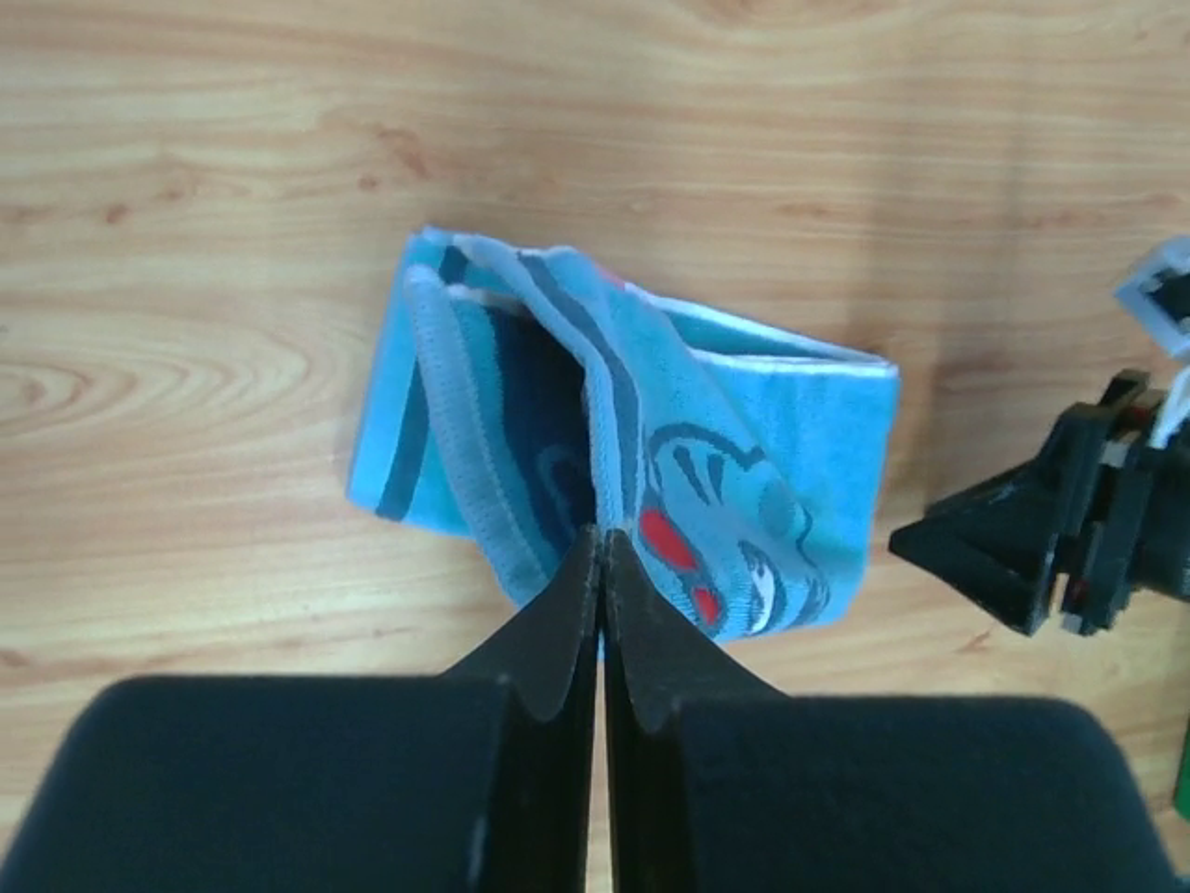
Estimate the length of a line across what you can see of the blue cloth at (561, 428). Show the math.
Actual size ≈ 24.8 cm
Opposite edges: (370, 388), (874, 496)
Apparent size = √((874 − 370)² + (496 − 388)²) = 515 px
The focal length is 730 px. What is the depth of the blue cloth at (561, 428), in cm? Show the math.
Distance = focal length × actual size / apparent size = 730 × 24.8 / 515 = 35.2 cm
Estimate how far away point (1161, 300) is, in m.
0.259
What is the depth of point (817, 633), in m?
0.394
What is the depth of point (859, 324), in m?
0.361
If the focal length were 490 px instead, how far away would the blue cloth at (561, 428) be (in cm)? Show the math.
Distance = focal length × actual size / apparent size = 490 × 24.8 / 515 = 23.6 cm
